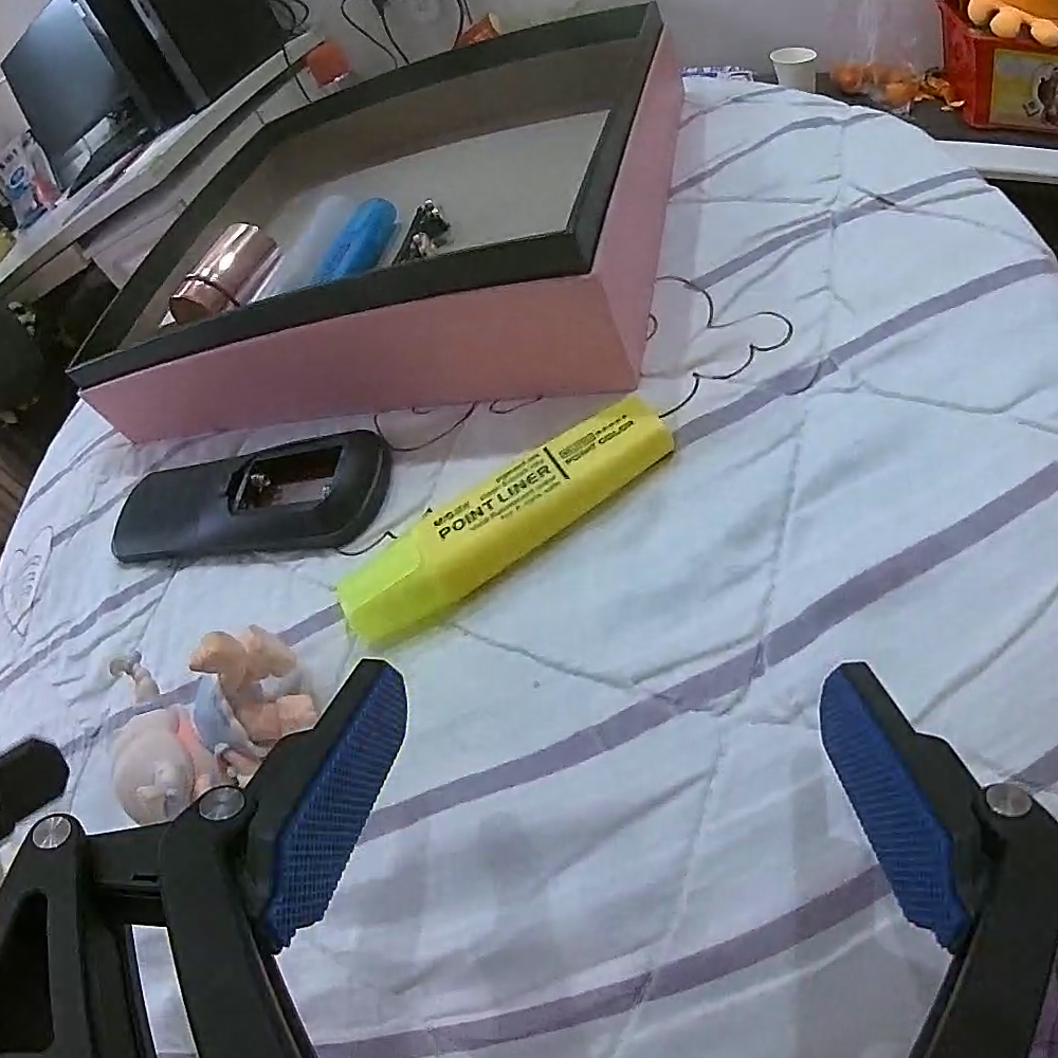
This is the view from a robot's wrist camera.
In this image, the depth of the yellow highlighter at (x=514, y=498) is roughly 0.173 meters.
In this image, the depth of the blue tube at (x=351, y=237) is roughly 0.276 meters.
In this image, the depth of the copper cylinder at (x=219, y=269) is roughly 0.259 meters.
